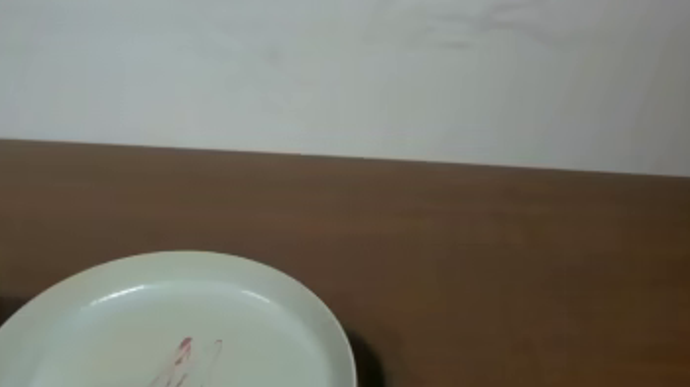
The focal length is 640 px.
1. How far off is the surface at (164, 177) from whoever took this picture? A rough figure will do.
574 millimeters
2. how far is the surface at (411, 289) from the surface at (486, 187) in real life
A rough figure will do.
188 millimeters
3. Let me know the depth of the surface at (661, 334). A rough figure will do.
409 millimeters
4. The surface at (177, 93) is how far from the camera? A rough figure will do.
615 millimeters
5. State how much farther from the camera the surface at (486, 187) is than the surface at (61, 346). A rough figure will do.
260 millimeters
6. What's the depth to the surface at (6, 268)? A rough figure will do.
426 millimeters
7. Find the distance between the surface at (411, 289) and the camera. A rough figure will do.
438 millimeters
